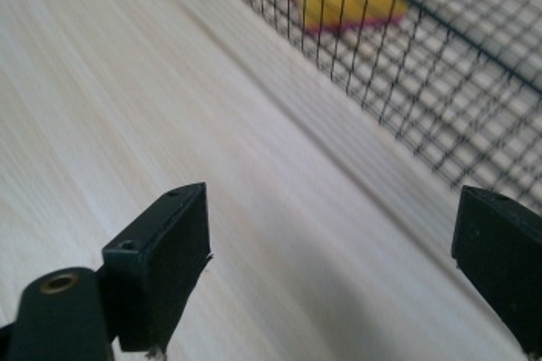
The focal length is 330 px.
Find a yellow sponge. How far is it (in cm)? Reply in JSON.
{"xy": [331, 13], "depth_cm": 21.7}
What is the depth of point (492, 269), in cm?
8.0
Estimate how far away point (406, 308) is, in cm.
15.0
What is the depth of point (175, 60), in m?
0.21
